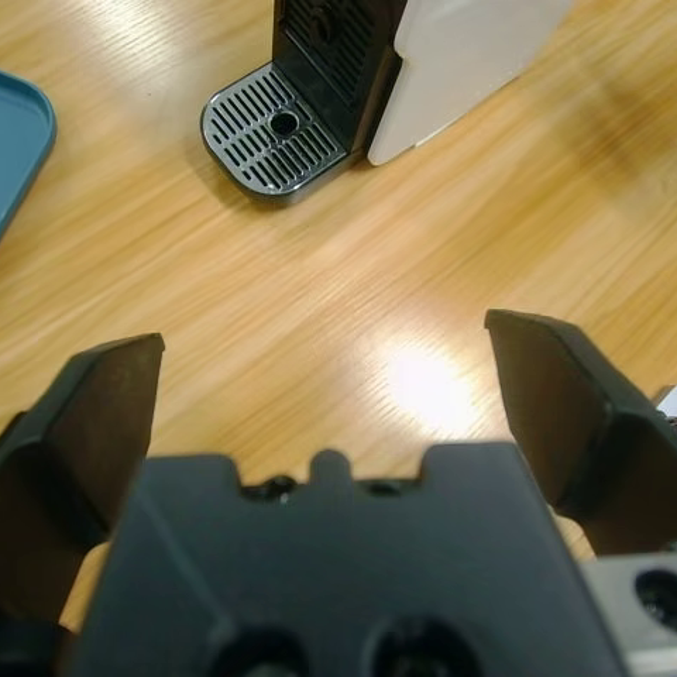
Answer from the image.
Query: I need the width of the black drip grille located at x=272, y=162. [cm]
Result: 7.0
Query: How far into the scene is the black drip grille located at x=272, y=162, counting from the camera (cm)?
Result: 27.6
